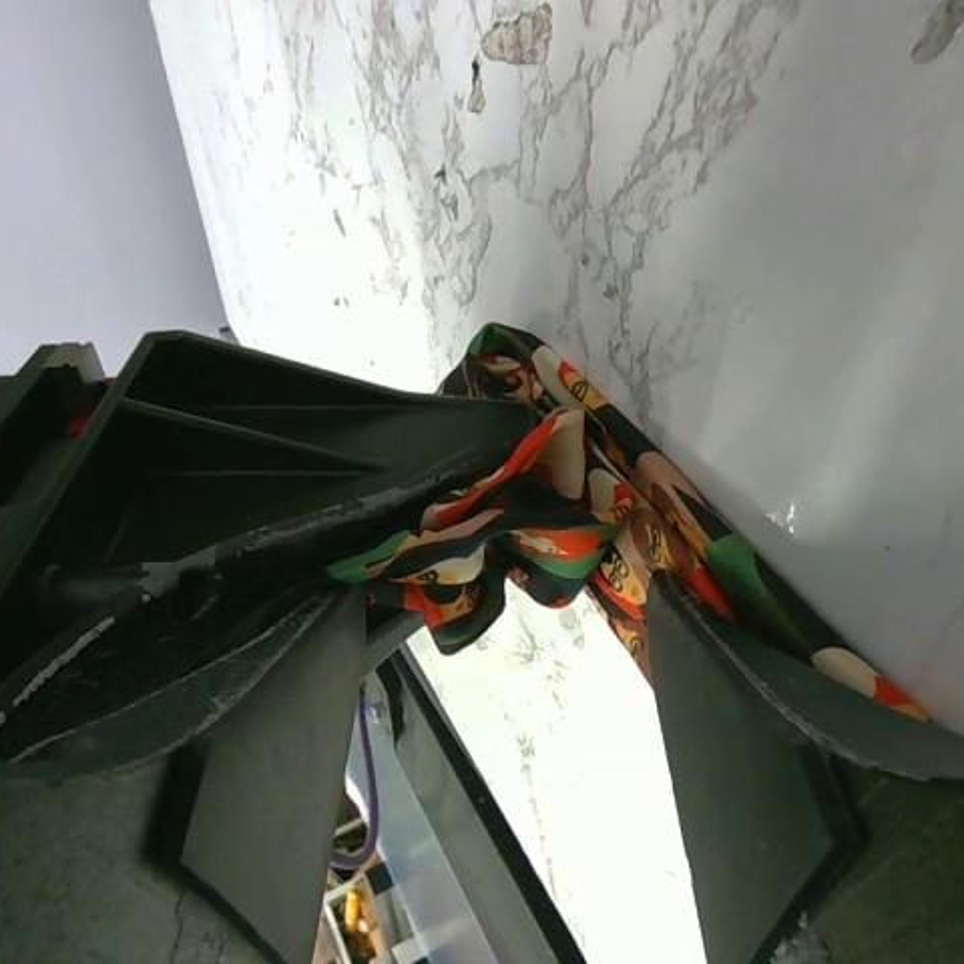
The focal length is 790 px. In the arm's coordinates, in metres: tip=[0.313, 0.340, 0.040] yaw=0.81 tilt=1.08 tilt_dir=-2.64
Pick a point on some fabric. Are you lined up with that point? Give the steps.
Fabric: pixel (589, 511)
Where the gripper would land, going straight down: (583, 564)
Gap right in the picture ≈ -0.005 m
Gap up in the picture ≈ 0.009 m
Picture right, in the arm's axes = (cos(yaw), sin(yaw)) = (cos(0.81), sin(0.81)) = (0.689, 0.724)
Picture up, in the arm's axes = (-sin(yaw), cos(yaw)) = (-0.724, 0.689)
Move = gap right * picture right + gap up * picture up = -0.005 * (0.689, 0.724) + 0.009 * (-0.724, 0.689) = (-0.010, 0.003) m
Goal = tip + move = (0.313, 0.340) + (-0.010, 0.003) = (0.303, 0.343) m
Length of the move = sqrt((-0.010)^2 + 0.003^2) = 0.010 m
Lined up (within 0.02 m)? 0.010 < 0.02, so yes
